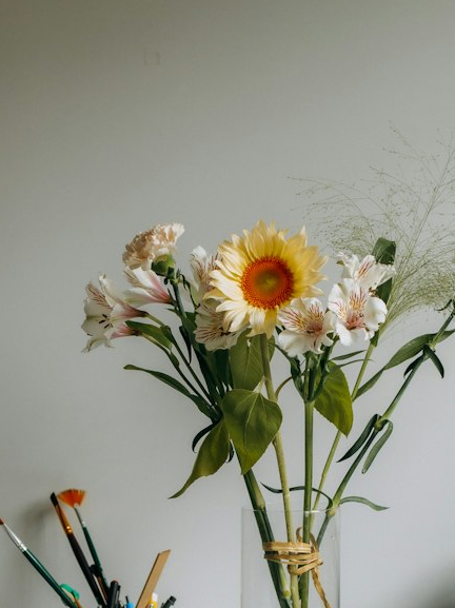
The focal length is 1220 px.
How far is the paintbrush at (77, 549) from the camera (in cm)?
159.6
